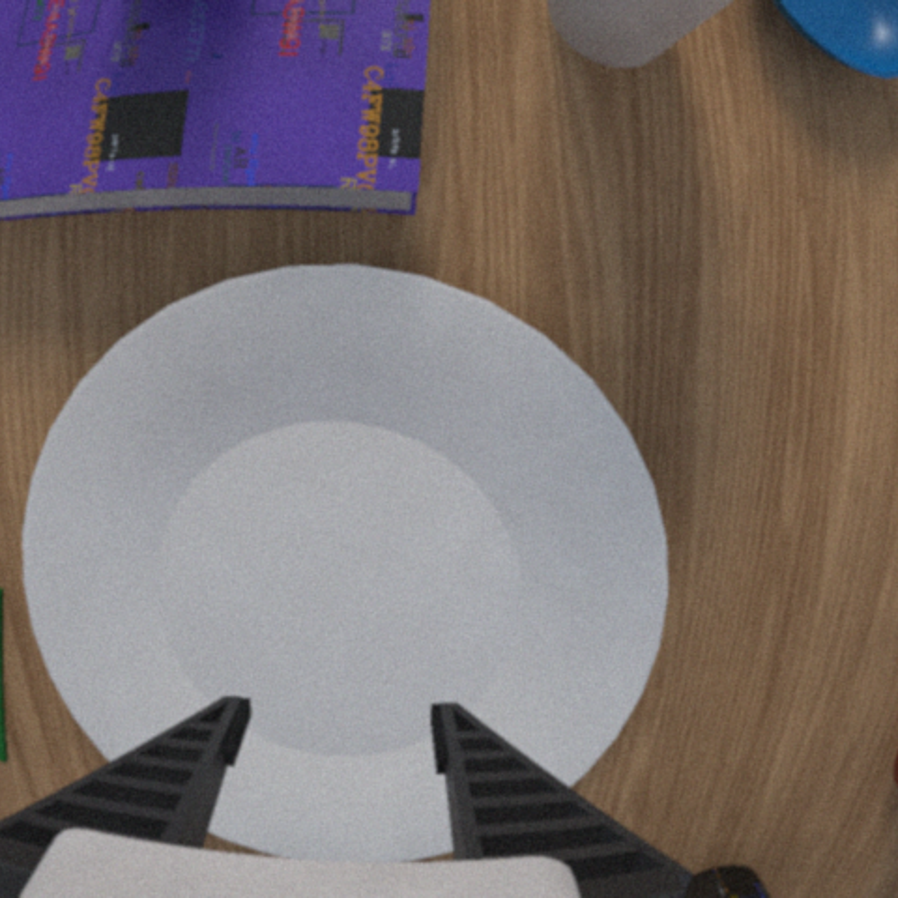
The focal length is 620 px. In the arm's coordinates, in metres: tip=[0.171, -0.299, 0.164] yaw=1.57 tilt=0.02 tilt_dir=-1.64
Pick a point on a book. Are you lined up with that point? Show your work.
Book: at (174, 107)
Spot straight below the gripper: (360, 588)
Offset right in the image ≈ -0.056 m
Offset up in the image ≈ 0.163 m
Image right, in the arm's axes = (cos(yaw), sin(yaw)) = (cos(1.57), sin(1.57)) = (0.001, 1.000)
Image up, in the arm's axes = (-sin(yaw), cos(yaw)) = (-1.000, 0.001)
Move = offset right × image right + offset up × image up = -0.056 × (0.001, 1.000) + 0.163 × (-1.000, 0.001) = (-0.163, -0.056) m
Goal = tip + move = (0.171, -0.299) + (-0.163, -0.056) = (0.008, -0.355) m
Length of the move = √((-0.163)² + (-0.056)²) = 0.172 m
Lined up (within 0.02 m)? 0.172 ≥ 0.02, so no
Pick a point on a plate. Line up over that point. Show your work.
Plate: at (345, 549)
Spot straight below the gripper: (360, 588)
Offset right in the image ≈ -0.005 m
Offset up in the image ≈ 0.015 m
Image right, in the arm's axes = (cos(yaw), sin(yaw)) = (cos(1.57), sin(1.57)) = (0.001, 1.000)
Image up, in the arm's axes = (-sin(yaw), cos(yaw)) = (-1.000, 0.001)
Move = offset right × image right + offset up × image up = -0.005 × (0.001, 1.000) + 0.015 × (-1.000, 0.001) = (-0.015, -0.005) m
Goal = tip + move = (0.171, -0.299) + (-0.015, -0.005) = (0.156, -0.304) m
Length of the move = √((-0.015)² + (-0.005)²) = 0.016 m
Lined up before the move (within 0.02 m)? 0.016 < 0.02, so yes
